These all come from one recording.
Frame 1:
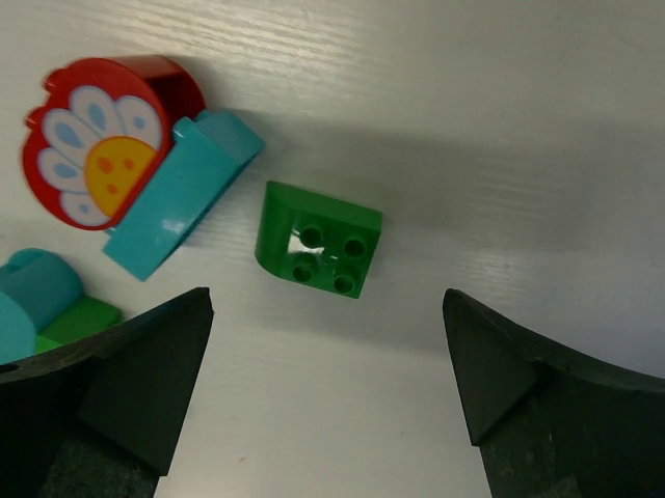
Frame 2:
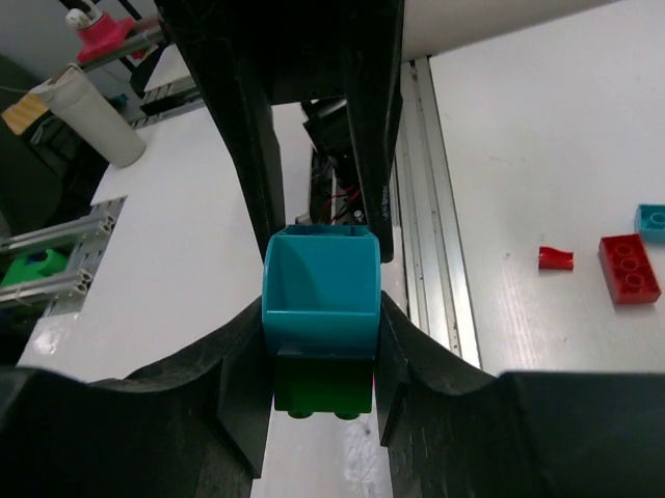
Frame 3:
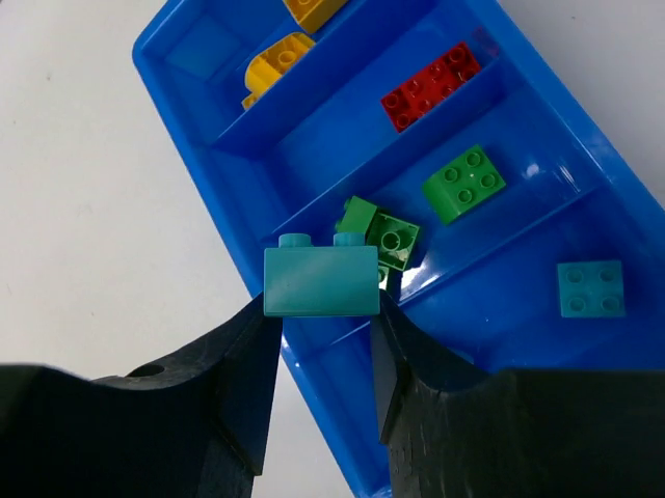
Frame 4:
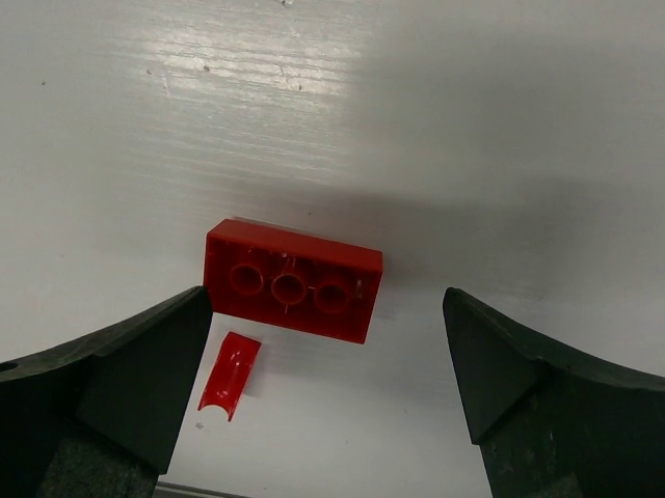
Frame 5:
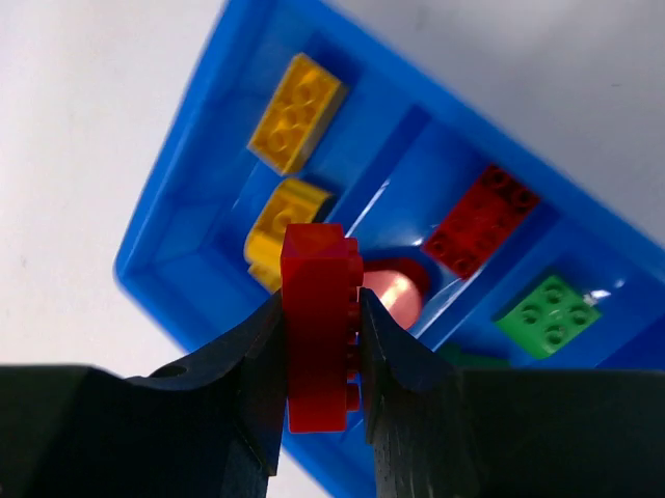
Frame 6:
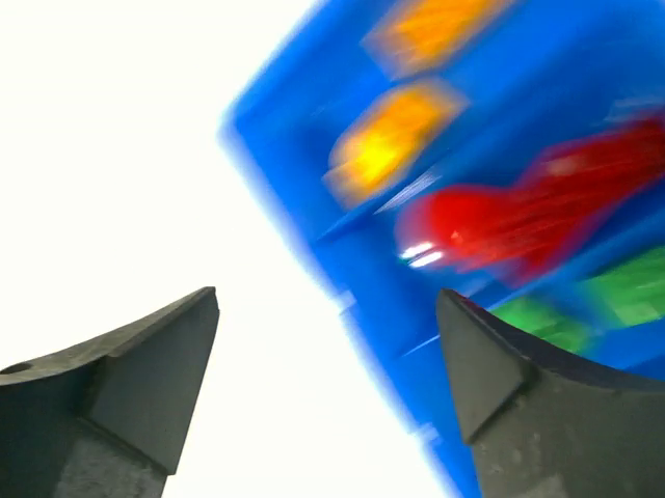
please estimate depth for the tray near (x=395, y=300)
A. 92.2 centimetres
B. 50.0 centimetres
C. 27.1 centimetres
C
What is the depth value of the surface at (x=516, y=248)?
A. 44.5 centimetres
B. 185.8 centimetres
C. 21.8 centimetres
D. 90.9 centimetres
C
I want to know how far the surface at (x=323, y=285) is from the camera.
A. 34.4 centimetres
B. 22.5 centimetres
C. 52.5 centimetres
B
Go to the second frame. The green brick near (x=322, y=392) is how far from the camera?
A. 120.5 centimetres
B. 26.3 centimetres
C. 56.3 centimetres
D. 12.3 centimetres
D
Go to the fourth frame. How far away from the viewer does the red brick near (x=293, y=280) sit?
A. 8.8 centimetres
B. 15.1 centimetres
B
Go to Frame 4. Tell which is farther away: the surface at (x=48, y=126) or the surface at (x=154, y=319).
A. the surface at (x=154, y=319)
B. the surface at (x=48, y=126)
B
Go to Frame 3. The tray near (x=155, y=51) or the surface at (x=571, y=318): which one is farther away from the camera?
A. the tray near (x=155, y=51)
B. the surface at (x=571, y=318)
A
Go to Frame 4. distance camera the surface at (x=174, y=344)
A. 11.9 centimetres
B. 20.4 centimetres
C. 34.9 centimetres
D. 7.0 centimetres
A
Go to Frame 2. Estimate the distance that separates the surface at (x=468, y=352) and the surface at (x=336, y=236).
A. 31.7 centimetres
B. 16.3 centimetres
A
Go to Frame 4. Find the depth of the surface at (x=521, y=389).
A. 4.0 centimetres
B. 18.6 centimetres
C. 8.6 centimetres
C
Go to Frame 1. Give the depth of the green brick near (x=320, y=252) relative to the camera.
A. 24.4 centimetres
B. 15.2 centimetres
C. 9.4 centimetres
B
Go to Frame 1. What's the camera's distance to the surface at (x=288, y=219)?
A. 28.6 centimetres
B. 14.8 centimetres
B
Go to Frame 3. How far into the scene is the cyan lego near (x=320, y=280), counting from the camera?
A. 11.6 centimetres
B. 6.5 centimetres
A
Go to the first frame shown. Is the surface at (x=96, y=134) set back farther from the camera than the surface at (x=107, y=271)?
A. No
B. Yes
A
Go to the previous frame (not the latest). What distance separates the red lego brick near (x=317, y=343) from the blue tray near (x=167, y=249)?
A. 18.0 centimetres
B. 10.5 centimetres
A
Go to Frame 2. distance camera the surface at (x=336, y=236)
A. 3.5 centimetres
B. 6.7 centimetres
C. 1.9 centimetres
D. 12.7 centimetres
D
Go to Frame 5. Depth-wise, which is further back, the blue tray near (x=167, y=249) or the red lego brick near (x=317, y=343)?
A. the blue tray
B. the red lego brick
A
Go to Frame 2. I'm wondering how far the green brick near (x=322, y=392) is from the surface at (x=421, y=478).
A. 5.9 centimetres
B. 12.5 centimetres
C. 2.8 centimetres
A
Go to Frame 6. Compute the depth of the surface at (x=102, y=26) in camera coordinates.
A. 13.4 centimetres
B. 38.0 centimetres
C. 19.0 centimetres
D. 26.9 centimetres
B
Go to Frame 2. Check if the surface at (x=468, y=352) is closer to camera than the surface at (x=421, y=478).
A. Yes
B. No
B
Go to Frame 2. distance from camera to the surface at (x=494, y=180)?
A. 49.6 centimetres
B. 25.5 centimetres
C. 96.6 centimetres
A
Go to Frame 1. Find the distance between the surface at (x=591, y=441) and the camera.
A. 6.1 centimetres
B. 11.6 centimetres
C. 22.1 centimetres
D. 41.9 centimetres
A
